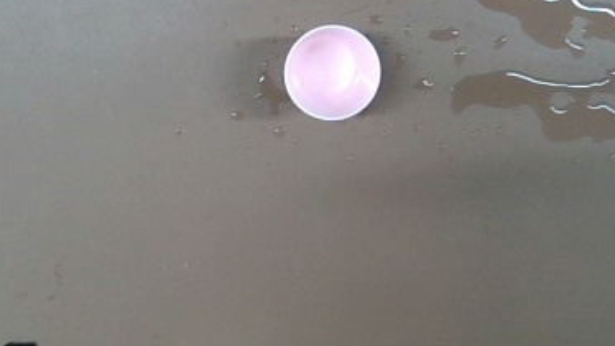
The cup is at a depth of 539 millimetres.
The real-world width of the cup is close to 79 millimetres.
